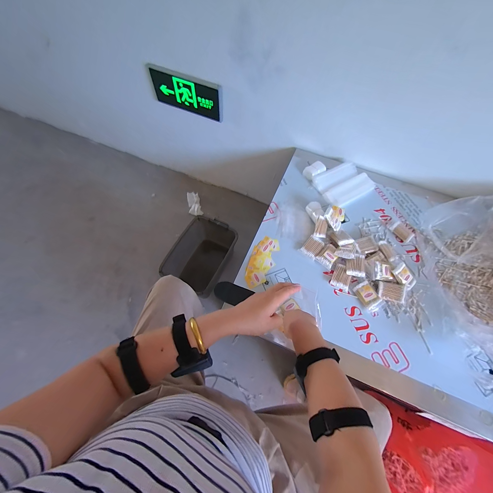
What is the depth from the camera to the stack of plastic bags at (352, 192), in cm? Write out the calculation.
Edges: (327, 202), (370, 178)
Actual span across the view ≈ 19.0 cm
Apparent span = √((370 - 327)² + (202 - 178)²) = 49 px
Focal length ≈ 220 px
Depth = focal length × actual span / apparent span = 220 × 19.0 / 49 = 85.3 cm
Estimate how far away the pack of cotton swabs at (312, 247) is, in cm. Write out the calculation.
Edges: (320, 238), (306, 255)
Actual span across the view ≈ 7.5 cm
Apparent span = √((320 - 306)² + (255 - 238)²) = 22 px
Depth = focal length × actual span / apparent span = 220 × 7.5 / 22 = 75.0 cm
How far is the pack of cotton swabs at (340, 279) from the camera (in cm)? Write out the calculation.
Edges: (345, 266), (337, 289)
Actual span across the view ≈ 7.9 cm
Apparent span = √((345 - 337)² + (289 - 266)²) = 24 px
Depth = focal length × actual span / apparent span = 220 × 7.9 / 24 = 72.4 cm
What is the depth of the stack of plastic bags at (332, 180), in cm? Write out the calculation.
Edges: (314, 187), (354, 164)
Actual span across the view ≈ 18.0 cm
Apparent span = √((354 - 314)² + (187 - 164)²) = 46 px
Depth = focal length × actual span / apparent span = 220 × 18.0 / 46 = 86.1 cm
